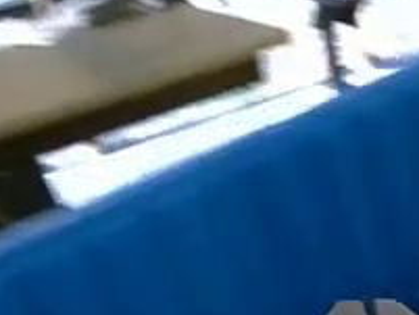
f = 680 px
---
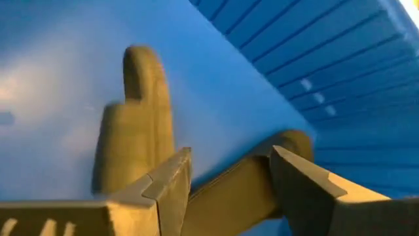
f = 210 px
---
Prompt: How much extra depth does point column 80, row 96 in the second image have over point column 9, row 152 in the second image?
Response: around 1.5 inches

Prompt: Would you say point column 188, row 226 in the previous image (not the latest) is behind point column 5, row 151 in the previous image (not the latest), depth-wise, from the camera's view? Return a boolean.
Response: false

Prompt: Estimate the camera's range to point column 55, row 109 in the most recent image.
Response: around 9.0 inches

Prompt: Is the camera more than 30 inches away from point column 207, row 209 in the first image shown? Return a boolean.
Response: false

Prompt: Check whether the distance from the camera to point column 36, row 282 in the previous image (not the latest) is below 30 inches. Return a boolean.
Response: true

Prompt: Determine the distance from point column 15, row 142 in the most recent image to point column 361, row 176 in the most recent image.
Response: around 14.9 inches

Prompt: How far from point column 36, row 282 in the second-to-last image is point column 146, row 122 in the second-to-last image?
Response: around 24.8 inches

